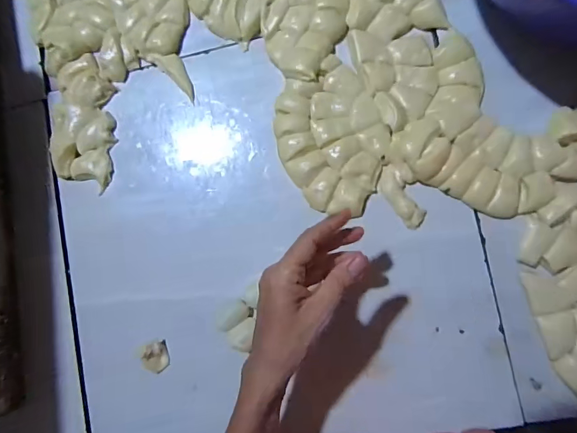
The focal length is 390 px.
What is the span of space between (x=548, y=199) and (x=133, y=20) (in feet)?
1.745

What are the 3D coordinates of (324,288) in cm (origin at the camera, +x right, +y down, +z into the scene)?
(2.9, 5.9, 31.7)

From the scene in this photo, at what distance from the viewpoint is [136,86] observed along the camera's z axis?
49.6cm

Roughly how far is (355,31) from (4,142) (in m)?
0.472

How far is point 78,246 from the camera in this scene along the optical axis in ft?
1.587

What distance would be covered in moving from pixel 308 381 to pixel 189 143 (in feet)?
1.038

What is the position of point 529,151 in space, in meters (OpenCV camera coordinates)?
(0.260, -0.071, 0.431)

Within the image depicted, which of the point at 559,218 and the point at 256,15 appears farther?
the point at 256,15

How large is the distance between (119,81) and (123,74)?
0.010 meters

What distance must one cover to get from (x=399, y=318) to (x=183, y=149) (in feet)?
1.075

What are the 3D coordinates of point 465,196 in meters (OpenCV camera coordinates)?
(0.197, -0.022, 0.441)

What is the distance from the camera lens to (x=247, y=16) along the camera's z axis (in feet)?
1.546

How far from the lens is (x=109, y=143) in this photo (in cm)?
48.5

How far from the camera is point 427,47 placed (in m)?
0.453

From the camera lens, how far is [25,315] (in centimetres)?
50.4

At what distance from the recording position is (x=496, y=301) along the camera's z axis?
1.442ft

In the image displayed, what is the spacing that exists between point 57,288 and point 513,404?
553mm

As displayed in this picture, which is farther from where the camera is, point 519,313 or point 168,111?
point 168,111

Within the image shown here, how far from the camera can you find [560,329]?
427 millimetres

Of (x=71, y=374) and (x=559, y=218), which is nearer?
(x=559, y=218)

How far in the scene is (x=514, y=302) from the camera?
0.437m
